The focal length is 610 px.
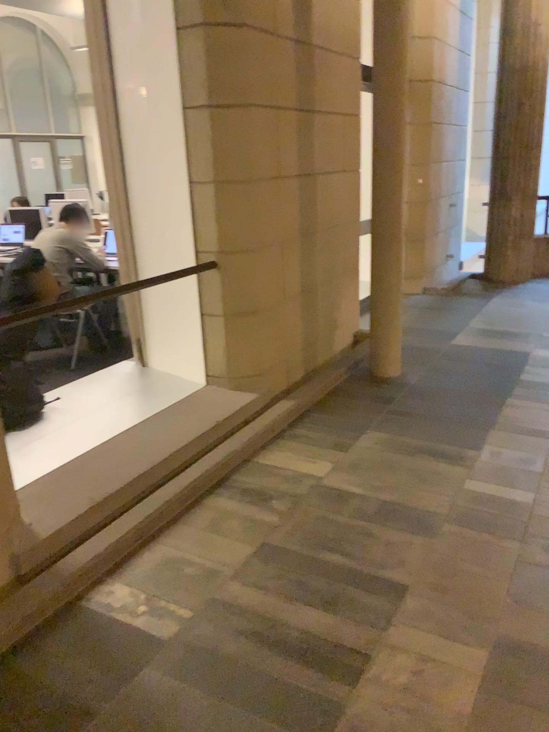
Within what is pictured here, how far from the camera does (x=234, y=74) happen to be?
3285 mm

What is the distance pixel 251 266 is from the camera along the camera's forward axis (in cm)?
367

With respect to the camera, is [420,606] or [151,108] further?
[151,108]

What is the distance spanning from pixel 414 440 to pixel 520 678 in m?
1.58

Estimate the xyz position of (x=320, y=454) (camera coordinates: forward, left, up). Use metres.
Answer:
(3.16, -0.24, -0.50)

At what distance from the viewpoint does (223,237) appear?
3486 millimetres

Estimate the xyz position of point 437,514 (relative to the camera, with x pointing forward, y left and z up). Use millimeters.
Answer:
(2574, -697, -665)

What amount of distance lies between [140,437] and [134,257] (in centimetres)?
147

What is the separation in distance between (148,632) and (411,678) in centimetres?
84

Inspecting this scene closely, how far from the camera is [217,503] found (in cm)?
273

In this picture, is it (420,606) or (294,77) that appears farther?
(294,77)

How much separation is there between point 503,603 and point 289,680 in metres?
0.78

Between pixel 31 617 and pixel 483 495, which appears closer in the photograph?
pixel 31 617

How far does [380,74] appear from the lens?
3.76 metres

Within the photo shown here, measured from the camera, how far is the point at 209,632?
1.97m

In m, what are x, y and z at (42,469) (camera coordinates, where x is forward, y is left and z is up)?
(2.82, 1.07, -0.52)

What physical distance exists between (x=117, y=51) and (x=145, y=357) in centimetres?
194

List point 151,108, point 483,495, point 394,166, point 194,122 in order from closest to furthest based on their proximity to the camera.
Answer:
point 483,495 < point 194,122 < point 151,108 < point 394,166

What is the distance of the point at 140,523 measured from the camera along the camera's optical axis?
97.3 inches

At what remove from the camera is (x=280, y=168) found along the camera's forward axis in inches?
147

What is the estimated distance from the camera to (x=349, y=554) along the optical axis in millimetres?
2340

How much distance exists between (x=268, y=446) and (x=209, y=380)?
2.56 ft

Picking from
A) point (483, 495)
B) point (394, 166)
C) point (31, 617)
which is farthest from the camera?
point (394, 166)
